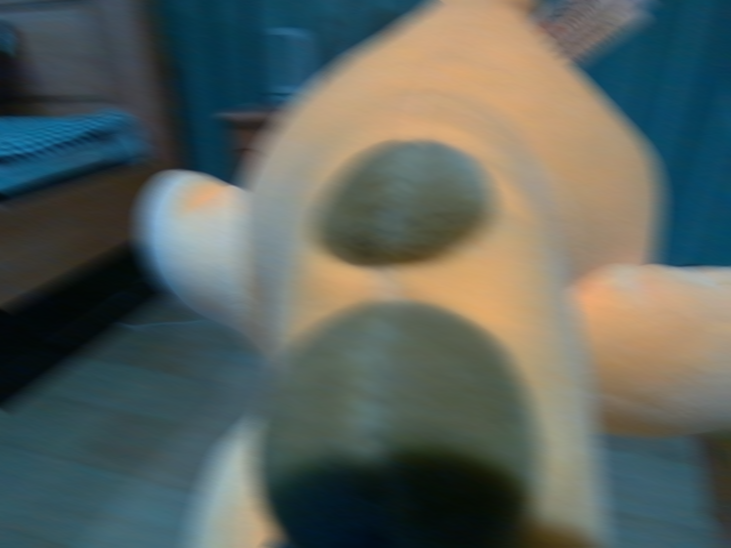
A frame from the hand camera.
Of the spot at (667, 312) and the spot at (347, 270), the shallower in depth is the spot at (347, 270).
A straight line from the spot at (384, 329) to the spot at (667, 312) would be 6.4 centimetres long.
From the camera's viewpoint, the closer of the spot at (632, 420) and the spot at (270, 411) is the spot at (270, 411).
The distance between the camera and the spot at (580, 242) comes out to 10.0 centimetres.
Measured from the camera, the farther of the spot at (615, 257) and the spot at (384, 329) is the spot at (615, 257).
